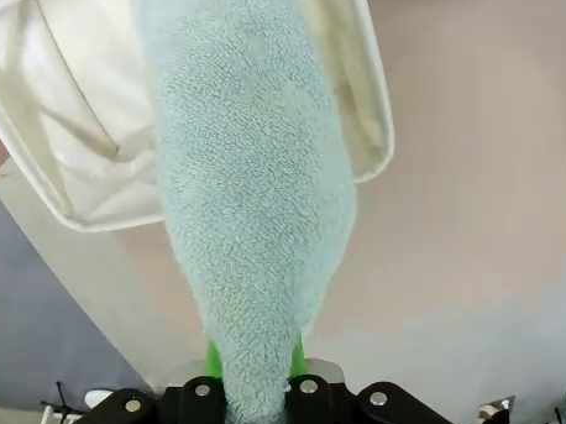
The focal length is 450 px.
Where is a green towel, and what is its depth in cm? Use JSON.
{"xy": [257, 186], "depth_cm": 13.3}
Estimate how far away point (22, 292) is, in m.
2.136
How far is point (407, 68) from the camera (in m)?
0.380
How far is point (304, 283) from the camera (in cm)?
12.9
